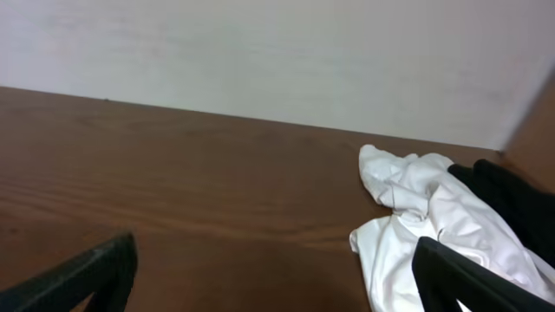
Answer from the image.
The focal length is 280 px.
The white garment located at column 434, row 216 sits 32.4cm from the gripper's fingertips.
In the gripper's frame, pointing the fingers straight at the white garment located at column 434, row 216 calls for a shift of 19.7cm right and 14.3cm down.
